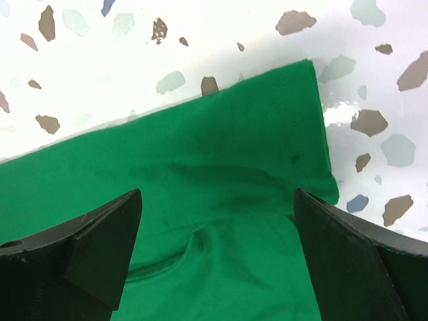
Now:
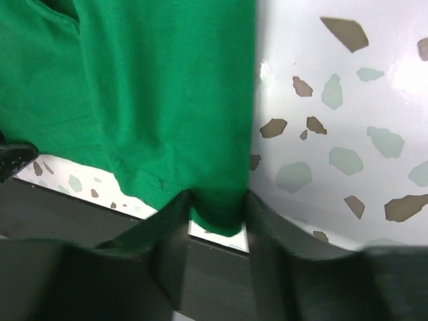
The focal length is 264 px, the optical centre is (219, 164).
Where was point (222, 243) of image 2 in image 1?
out of view
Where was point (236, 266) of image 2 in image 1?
out of view
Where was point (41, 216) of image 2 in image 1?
out of view
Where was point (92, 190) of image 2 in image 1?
out of view
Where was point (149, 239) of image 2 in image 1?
on the gripper
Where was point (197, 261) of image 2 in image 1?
out of view
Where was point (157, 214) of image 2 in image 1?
on the gripper
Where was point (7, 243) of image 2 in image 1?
on the gripper
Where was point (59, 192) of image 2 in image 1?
out of view
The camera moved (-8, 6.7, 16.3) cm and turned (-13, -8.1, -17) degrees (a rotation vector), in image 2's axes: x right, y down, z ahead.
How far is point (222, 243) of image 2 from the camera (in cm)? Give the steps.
In image 1: out of view, so can't triangulate
Estimated depth ≈ 18.3 cm
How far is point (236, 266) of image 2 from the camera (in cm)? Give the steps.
In image 1: out of view, so can't triangulate
Estimated depth ≈ 18.6 cm
